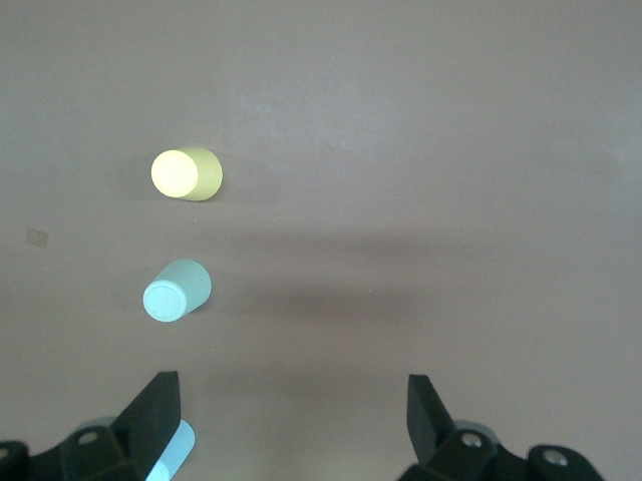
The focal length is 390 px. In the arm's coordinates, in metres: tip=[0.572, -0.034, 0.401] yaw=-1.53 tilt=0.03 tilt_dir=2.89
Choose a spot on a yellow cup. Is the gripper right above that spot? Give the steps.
Yellow cup: pixel (188, 174)
Where the gripper would land: (315, 242)
Offset right in the picture ≈ -0.151 m
Offset up in the picture ≈ 0.097 m
Picture right, in the arm's axes = (cos(yaw), sin(yaw)) = (cos(-1.53), sin(-1.53)) = (0.041, -0.999)
Picture up, in the arm's axes = (-sin(yaw), cos(yaw)) = (0.999, 0.041)
Move = offset right * picture right + offset up * picture up = -0.151 * (0.041, -0.999) + 0.097 * (0.999, 0.041) = (0.091, 0.155) m
New position = tip + move = (0.572, -0.034) + (0.091, 0.155) = (0.663, 0.121) m
Distance to move = sqrt(0.091^2 + 0.155^2) = 0.180 m
Lined up (within 0.02 m)? 0.180 >= 0.02, so no
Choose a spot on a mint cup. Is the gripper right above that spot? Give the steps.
Mint cup: pixel (182, 288)
Where the gripper would land: (315, 242)
Offset right in the picture ≈ -0.171 m
Offset up in the picture ≈ -0.046 m
Picture right, in the arm's axes = (cos(yaw), sin(yaw)) = (cos(-1.53), sin(-1.53)) = (0.041, -0.999)
Picture up, in the arm's axes = (-sin(yaw), cos(yaw)) = (0.999, 0.041)
Move = offset right * picture right + offset up * picture up = -0.171 * (0.041, -0.999) + (-0.046) * (0.999, 0.041) = (-0.053, 0.169) m
New position = tip + move = (0.572, -0.034) + (-0.053, 0.169) = (0.519, 0.135) m
Distance to move = sqrt((-0.053)^2 + 0.169^2) = 0.177 m
Lined up (within 0.02 m)? 0.177 >= 0.02, so no
